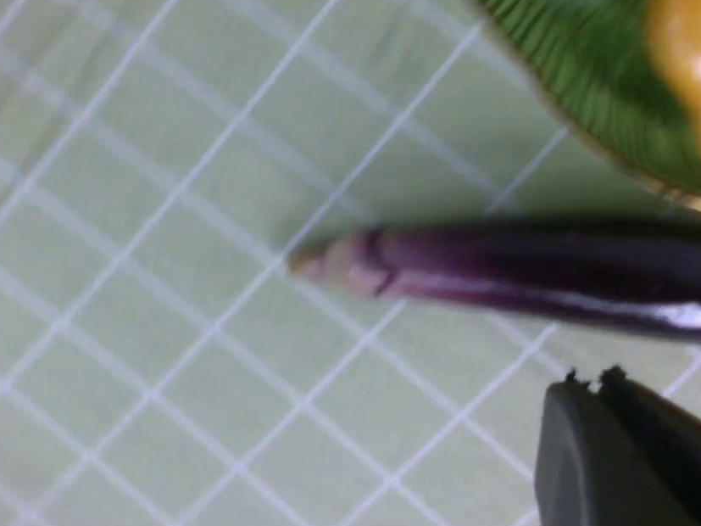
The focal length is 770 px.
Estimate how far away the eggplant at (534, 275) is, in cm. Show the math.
Physical size ~ 3.4 cm
Endpoints: (529, 313), (544, 217)
Size in the image = sqrt((544 - 529)**2 + (313 - 217)**2) = 97 px
Depth = focal length * physical size / size in the image = 770 * 3.4 / 97 = 27.0 cm
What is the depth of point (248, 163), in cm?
30.4
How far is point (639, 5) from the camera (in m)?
0.278
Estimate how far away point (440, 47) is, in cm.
29.1
